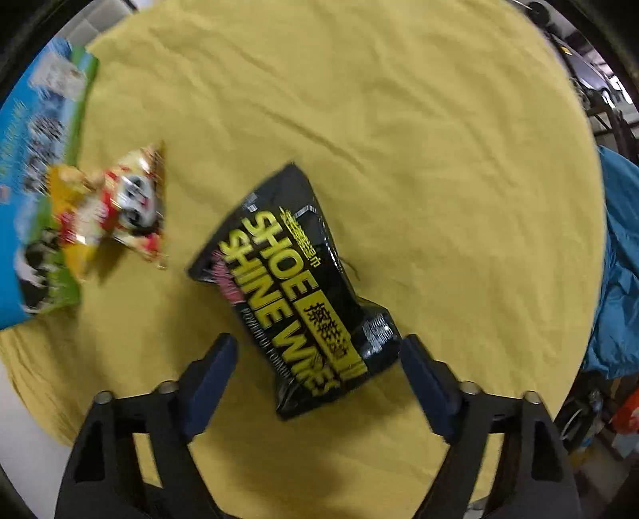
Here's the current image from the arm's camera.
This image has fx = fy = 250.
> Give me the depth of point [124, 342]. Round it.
Approximately 16cm
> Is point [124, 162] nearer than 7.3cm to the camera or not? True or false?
False
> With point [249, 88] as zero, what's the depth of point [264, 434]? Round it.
Approximately 4cm
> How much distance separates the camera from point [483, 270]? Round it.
Approximately 13cm
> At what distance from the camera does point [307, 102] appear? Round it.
Approximately 13cm
